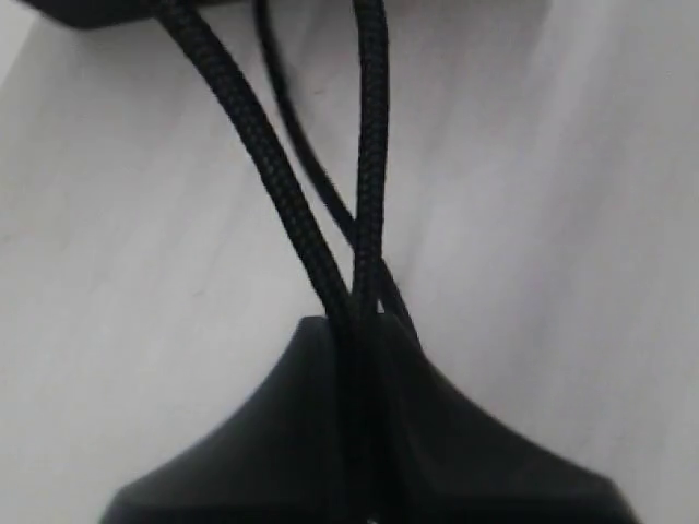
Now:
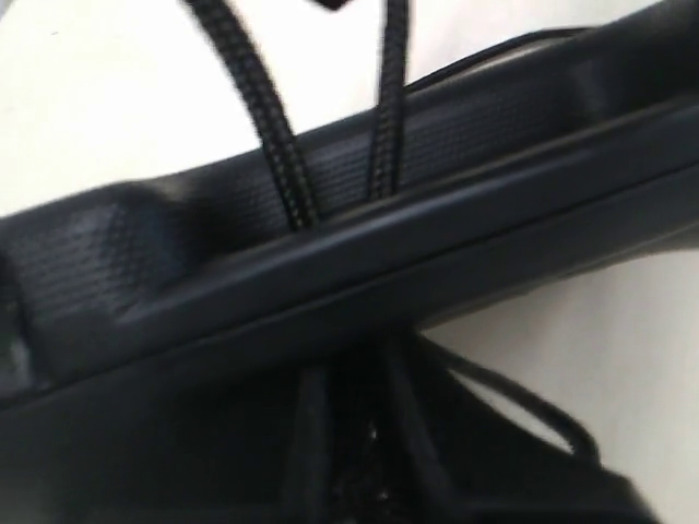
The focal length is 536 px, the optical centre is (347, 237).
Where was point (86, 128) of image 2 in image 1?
out of view
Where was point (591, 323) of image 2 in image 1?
[542, 149]
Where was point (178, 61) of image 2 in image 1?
out of view
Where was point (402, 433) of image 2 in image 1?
on the gripper
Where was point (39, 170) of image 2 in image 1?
out of view
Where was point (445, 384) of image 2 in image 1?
on the gripper
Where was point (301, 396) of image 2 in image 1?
on the gripper
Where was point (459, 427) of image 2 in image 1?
on the gripper
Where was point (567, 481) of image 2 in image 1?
on the gripper
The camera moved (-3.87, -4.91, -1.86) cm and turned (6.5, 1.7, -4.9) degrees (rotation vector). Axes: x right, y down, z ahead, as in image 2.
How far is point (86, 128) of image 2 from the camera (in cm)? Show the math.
Same point in image 1: out of view, so can't triangulate
Estimated depth: about 33.2 cm
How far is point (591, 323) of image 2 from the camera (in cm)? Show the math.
Same point in image 1: (542, 149)
Lens distortion: small
Corrected for the turn = (542, 149) rotated by (-6.5, -1.7, 4.9) degrees = (526, 227)
Disparity in y = 227 - 323 = -96 px
Pixels from centre = 227 - 237 = -10 px
Depth = (focal length * move down - pixels from centre * move ahead) / disparity = (536 * (-4.91) - (-10) * (-1.86)) / (-96) = (-2631.76 - 18.6) / (-96) = -2650.36 / (-96) = 27.6 cm
